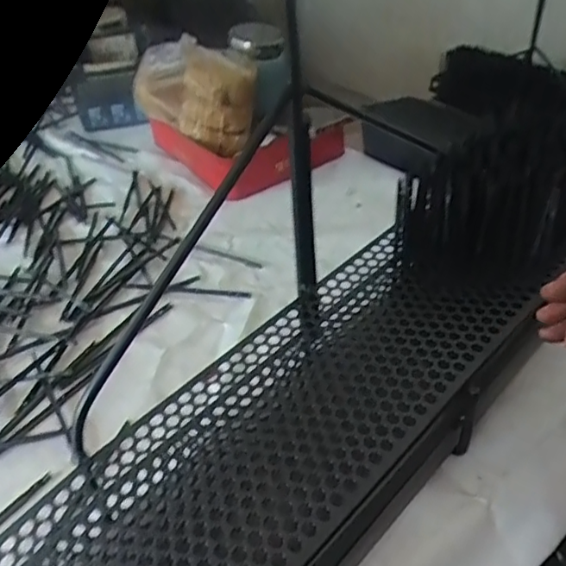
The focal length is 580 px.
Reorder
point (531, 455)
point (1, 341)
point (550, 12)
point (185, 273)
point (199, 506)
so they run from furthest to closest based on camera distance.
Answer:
point (550, 12), point (185, 273), point (1, 341), point (531, 455), point (199, 506)

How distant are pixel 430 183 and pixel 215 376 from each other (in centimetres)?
22.6

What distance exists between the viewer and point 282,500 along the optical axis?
332mm

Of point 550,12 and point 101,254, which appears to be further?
point 550,12

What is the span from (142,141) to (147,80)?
0.353ft

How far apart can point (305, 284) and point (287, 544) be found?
0.679ft

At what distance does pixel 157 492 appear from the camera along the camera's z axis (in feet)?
1.123

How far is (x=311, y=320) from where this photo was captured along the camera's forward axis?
1.441 feet

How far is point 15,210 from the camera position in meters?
0.715

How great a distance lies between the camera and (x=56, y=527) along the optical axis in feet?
1.098

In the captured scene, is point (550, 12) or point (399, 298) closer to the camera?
point (399, 298)

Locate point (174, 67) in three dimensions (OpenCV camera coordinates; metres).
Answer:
(-0.137, -0.272, 0.737)

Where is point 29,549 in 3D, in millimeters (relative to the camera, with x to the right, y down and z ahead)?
(-142, 149, 328)

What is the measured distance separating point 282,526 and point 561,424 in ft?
0.856

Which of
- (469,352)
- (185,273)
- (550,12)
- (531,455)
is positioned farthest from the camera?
(550,12)

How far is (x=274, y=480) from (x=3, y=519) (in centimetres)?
21.7

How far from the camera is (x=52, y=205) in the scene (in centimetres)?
72.3

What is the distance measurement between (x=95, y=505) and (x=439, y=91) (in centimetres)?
147.3

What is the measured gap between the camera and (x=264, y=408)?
0.377 m

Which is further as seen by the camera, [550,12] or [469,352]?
[550,12]

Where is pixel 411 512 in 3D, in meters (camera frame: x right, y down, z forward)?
(0.091, 0.163, 0.413)

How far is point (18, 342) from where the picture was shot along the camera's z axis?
0.543 metres

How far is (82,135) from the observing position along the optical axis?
871 millimetres
